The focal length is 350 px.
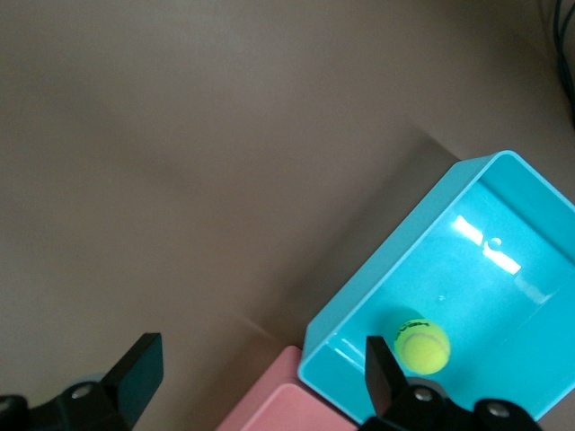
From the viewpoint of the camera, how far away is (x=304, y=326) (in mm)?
470

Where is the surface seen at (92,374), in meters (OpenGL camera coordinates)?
(-0.281, -0.226, -0.491)

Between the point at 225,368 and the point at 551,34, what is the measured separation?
58.4 cm

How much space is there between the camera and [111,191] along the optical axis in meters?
0.445

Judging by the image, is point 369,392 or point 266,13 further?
point 266,13

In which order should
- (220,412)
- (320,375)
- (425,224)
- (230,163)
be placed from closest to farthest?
(425,224) → (320,375) → (230,163) → (220,412)

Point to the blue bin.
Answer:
(376, 297)

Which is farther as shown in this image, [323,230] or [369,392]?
[323,230]

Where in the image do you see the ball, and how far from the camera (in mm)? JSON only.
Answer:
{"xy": [422, 347], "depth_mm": 407}

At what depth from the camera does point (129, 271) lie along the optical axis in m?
0.463

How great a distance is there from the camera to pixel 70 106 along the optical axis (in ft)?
1.406

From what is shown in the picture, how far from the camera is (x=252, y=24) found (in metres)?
0.407

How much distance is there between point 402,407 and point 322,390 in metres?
0.310

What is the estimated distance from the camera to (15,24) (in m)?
0.414

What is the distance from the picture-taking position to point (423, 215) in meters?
0.390

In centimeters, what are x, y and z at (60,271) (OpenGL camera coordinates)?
(-31.0, -7.4, -46.6)

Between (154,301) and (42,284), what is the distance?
0.508 feet

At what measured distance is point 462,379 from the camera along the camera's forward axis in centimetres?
47.9

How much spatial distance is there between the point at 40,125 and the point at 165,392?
39.6 centimetres
